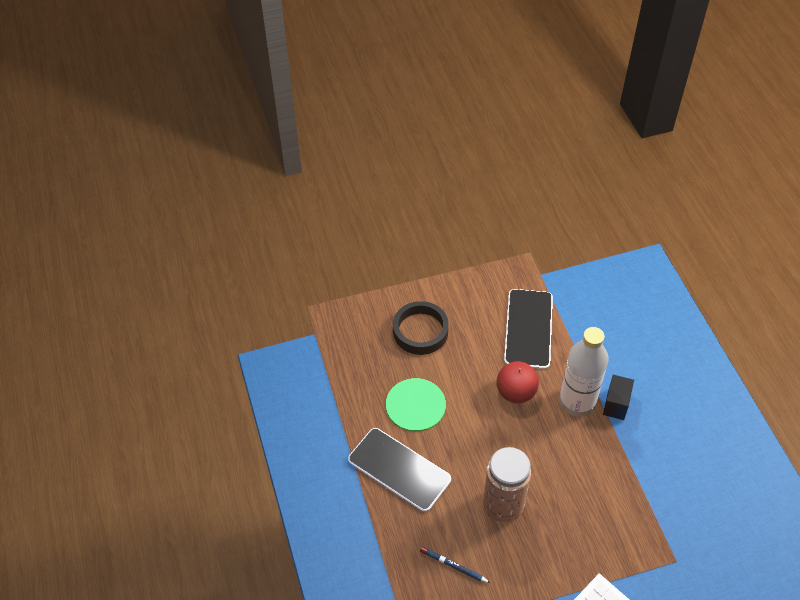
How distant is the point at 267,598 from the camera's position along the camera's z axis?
7.820 feet

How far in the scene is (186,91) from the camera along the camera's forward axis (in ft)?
11.054

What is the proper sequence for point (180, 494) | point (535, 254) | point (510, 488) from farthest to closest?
point (535, 254) → point (180, 494) → point (510, 488)

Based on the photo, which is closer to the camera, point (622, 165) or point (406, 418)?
point (406, 418)

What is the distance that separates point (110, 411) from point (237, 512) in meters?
0.446

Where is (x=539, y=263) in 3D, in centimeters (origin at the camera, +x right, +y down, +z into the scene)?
(39.1, -10.2, 294.6)

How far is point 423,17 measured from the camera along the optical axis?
140.79 inches

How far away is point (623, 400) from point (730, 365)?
0.735 ft

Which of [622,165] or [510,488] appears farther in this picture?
[622,165]

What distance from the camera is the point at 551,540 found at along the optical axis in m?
1.575

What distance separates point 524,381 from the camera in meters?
1.670

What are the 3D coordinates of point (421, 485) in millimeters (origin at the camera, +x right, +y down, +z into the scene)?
(33, 286, 1620)

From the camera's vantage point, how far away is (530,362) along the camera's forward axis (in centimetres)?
175.1

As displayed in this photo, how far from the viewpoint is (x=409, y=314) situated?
1.815m

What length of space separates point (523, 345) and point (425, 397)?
0.193 meters

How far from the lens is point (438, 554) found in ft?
5.101

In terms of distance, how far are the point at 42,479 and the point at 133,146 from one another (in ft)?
3.695
